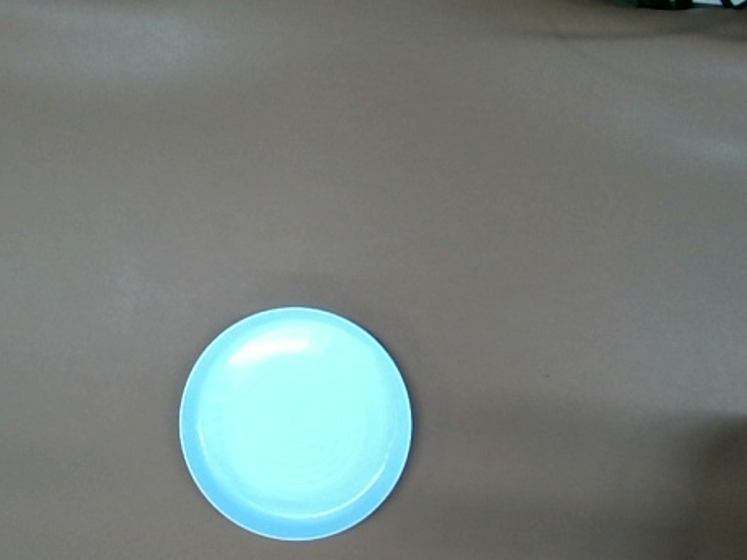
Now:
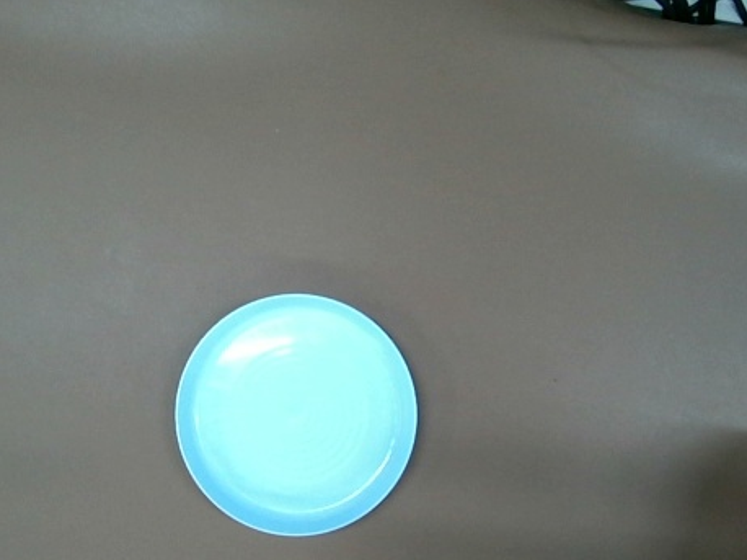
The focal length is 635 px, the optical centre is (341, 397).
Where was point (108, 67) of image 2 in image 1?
[96, 97]
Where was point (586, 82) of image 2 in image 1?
[563, 77]
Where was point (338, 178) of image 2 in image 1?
[323, 190]
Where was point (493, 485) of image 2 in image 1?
[491, 481]
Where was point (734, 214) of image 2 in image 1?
[720, 200]
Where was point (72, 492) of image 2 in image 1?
[89, 507]
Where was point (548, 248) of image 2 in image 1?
[534, 246]
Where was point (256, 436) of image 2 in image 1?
[259, 445]
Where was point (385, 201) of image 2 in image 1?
[371, 209]
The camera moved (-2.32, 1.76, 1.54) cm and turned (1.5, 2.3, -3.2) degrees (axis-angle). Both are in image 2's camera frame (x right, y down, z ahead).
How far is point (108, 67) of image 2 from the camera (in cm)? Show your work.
In image 1: (96, 97)
Lens distortion: small
Corrected for the turn = (96, 97) rotated by (-1.5, -2.3, 3.2) degrees = (86, 99)
Shift in y = 99 - 67 = 32 px
Pixels from centre = 99 - 397 = -298 px
Depth = (focal length * move down - pixels from centre * move ahead) / shift = (635 * 1.76 - (-298) * 1.54) / 32 = (1117.6 - (-458.92)) / 32 = 1576.52 / 32 = 49.3 cm
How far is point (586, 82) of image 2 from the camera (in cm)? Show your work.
In image 1: (563, 77)
Lens distortion: small
Corrected for the turn = (563, 77) rotated by (-1.5, -2.3, 3.2) degrees = (549, 113)
Shift in x = 549 - 586 = -37 px
Pixels from centre = 549 - 341 = 208 px
Depth = (focal length * move right - pixels from centre * move ahead) / shift = (635 * (-2.32) - 208 * 1.54) / (-37) = (-1473.2 - 320.32) / (-37) = -1793.52 / (-37) = 48.5 cm
